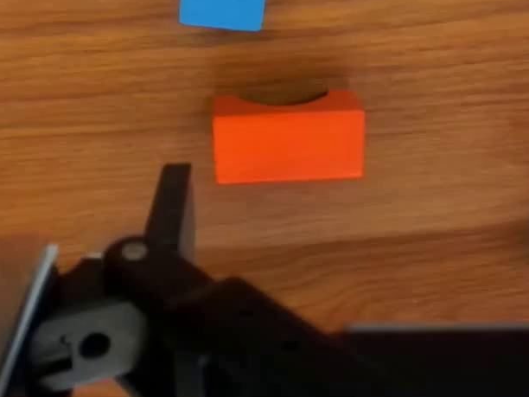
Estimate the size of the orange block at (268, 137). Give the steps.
Physical size ≈ 5.7 cm
Edge pixels: (213, 140), (364, 133)
Size in pixels = sqrt((364 - 213)^2 + (140 - 133)^2) = 151 px
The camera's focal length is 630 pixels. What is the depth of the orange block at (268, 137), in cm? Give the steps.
Depth = focal length * physical size / size in pixels = 630 * 5.7 / 151 = 23.8 cm
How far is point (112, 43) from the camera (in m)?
0.265
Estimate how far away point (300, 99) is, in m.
0.273
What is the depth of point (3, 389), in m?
0.082
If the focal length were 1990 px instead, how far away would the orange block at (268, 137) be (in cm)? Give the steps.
Depth = focal length * physical size / size in pixels = 1990 * 5.7 / 151 = 75.1 cm
